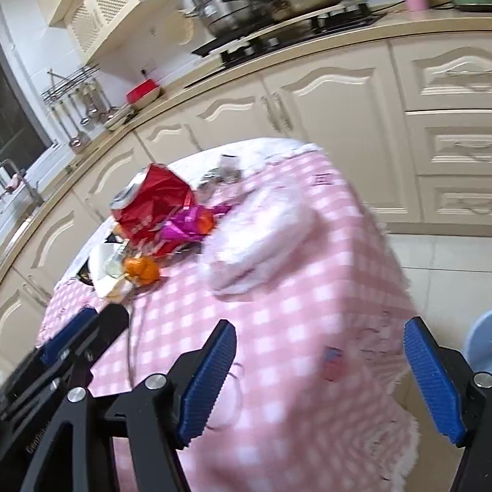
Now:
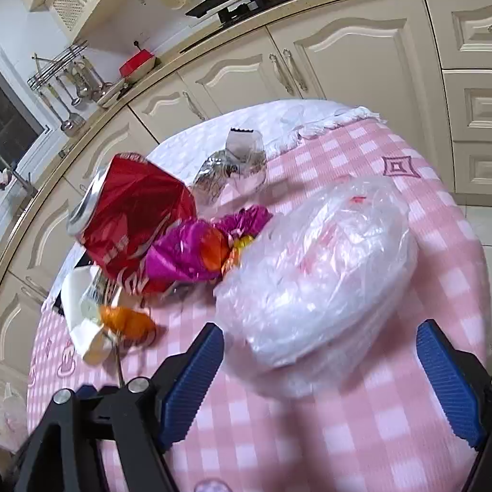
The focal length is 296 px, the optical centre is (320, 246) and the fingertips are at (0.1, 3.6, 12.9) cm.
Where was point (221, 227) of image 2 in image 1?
[211, 211]
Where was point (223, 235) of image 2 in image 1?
[212, 215]
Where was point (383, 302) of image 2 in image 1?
[291, 242]
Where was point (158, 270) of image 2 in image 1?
[171, 234]
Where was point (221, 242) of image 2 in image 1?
[210, 218]
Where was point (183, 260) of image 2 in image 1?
[187, 228]
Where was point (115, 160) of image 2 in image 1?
[150, 166]
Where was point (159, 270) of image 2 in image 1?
[171, 233]
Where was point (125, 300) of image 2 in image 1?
[144, 255]
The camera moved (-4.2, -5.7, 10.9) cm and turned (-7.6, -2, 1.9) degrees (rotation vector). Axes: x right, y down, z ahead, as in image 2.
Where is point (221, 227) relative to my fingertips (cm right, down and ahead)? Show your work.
Match in image 1: (211, 211)
Lens distortion: small
Corrected for the turn = (211, 211) rotated by (7.6, 2, -1.9) degrees = (218, 175)
Parallax in y = 175 - 227 = -52 px
Pixels from centre = 175 - 246 = -71 px
Depth = (focal length × move down - pixels from centre × move ahead) / parallax = (296 × (-5.7) - (-71) × 10.9) / (-52) = (-1687.2 - (-773.9)) / (-52) = -913.3 / (-52) = 17.6 cm
Right of the camera ≈ -6.1 cm
Down from the camera ≈ -1.1 cm
From the fingertips = (right, down, depth) - fingertips = (-6.1, -1.1, 17.6) - (0.1, 3.6, 12.9) = (-6.2, -4.7, 4.7) cm
Would the fingertips close on that exact spot? no
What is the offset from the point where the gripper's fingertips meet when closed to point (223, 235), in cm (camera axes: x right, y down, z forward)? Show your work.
Match in image 1: (212, 215)
Lens distortion: small
Corrected for the turn = (212, 215) rotated by (7.6, 2, -1.9) degrees = (220, 179)
Parallax in y = 179 - 235 = -56 px
Pixels from centre = 179 - 246 = -67 px
Depth = (focal length × move down - pixels from centre × move ahead) / parallax = (296 × (-5.7) - (-67) × 10.9) / (-56) = (-1687.2 - (-730.3)) / (-56) = -956.9 / (-56) = 17.1 cm
Right of the camera ≈ -5.8 cm
Down from the camera ≈ -0.6 cm
From the fingertips = (right, down, depth) - fingertips = (-5.8, -0.6, 17.1) - (0.1, 3.6, 12.9) = (-5.9, -4.2, 4.2) cm
Would the fingertips close on that exact spot? no
